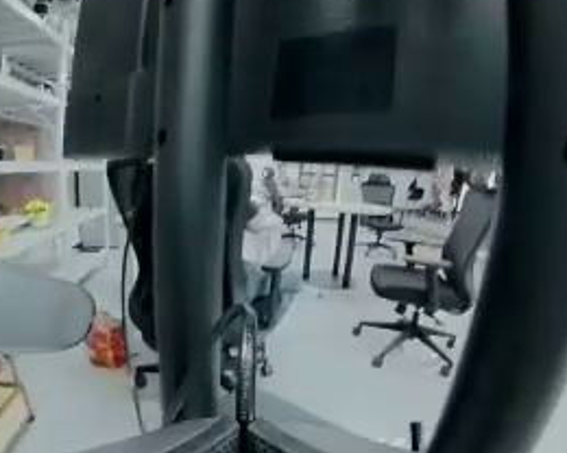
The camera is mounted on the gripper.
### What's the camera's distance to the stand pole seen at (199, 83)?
20 centimeters

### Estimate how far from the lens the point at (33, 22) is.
136 centimeters

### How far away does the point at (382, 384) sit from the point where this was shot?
150 centimeters

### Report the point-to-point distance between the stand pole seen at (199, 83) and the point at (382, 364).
177 centimeters

